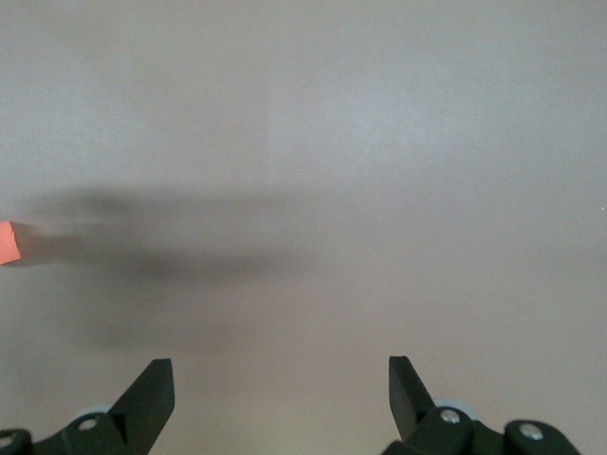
**Estimate the distance from the camera to the spot at 337,53. I need it in meters.**
0.514

**At what distance from the camera does the spot at 135,140 appear? I need it in meters.**
0.552

**In this picture, how far from the camera is the spot at 275,375? I need it in meters.**
0.623

**Are the camera and the spot at 407,218 less than 0.7m apart?**
yes

**how far apart the spot at 275,375 and the spot at 10,284
I need it in meters.**
0.471

**How far does the spot at 10,284 lie from the point of view of this shot? I need it in meters.**
0.610

